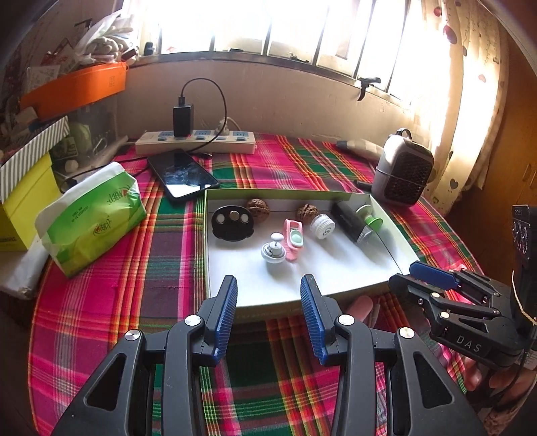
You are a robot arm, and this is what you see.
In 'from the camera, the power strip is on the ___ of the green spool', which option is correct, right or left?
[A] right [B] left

[B]

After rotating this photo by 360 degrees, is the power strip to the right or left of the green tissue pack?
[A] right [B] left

[A]

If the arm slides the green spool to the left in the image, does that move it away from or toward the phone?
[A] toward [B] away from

[A]

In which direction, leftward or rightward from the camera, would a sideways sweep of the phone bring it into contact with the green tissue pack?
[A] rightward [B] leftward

[B]

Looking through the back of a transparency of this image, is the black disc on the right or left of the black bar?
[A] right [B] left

[A]

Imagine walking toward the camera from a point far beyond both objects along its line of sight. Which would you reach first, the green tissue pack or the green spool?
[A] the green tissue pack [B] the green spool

[B]

